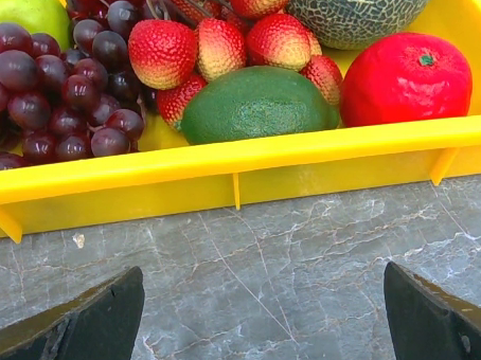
Q1. Which way should the gripper drift, right or left, to bump into the netted melon @ (x=351, y=6)?
A1. Right

Q2. If someone wants to set a spoon beside the netted melon @ (x=351, y=6) on the same side as the gripper, which side, right or left, in the camera's view should they use?
A2. Left

